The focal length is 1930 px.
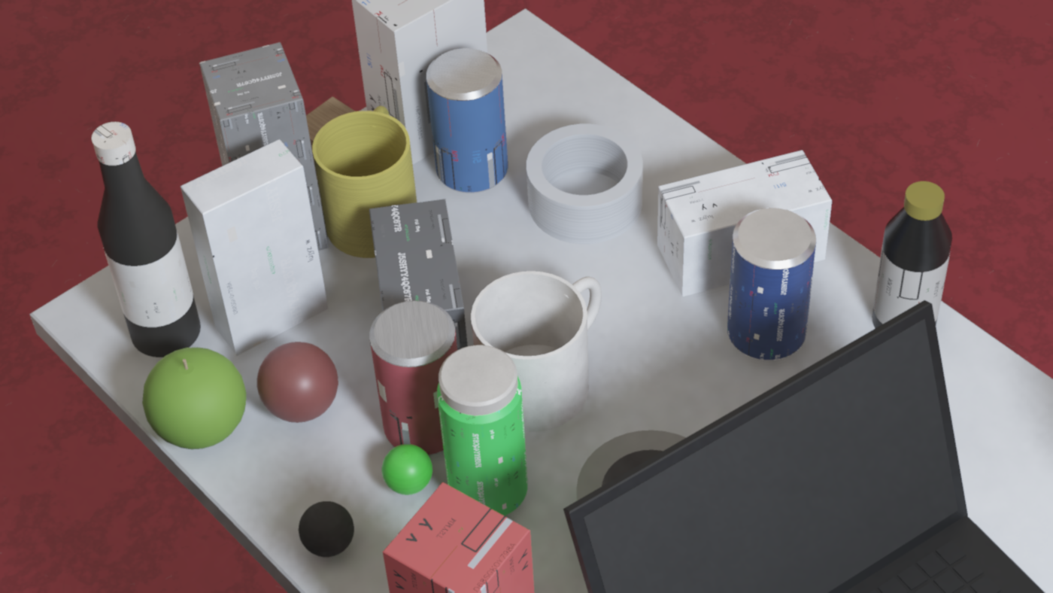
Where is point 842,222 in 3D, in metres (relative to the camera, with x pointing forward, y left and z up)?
(2.875, -0.471, 0.111)

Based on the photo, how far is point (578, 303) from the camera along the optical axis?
1536 mm

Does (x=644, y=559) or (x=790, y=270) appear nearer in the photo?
(x=644, y=559)

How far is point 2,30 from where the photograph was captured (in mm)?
3239

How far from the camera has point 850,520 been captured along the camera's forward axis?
141.3cm

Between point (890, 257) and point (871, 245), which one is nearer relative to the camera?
point (890, 257)

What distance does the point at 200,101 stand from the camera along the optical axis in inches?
122.24

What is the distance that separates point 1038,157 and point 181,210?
1.313 m

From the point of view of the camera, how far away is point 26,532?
8.408 ft

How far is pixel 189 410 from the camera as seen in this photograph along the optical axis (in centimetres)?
150.8

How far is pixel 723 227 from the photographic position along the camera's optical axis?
1.599m

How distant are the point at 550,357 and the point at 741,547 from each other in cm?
22.7

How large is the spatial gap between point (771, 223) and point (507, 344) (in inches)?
9.59

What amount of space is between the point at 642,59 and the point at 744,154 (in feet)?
0.884

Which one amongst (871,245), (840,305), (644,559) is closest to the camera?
(644,559)

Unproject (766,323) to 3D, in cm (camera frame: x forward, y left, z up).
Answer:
(156.0, -19.4, -2.2)

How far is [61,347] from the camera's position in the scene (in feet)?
5.393

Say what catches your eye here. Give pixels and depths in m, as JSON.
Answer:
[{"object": "box", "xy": [256, 246], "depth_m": 1.553}]
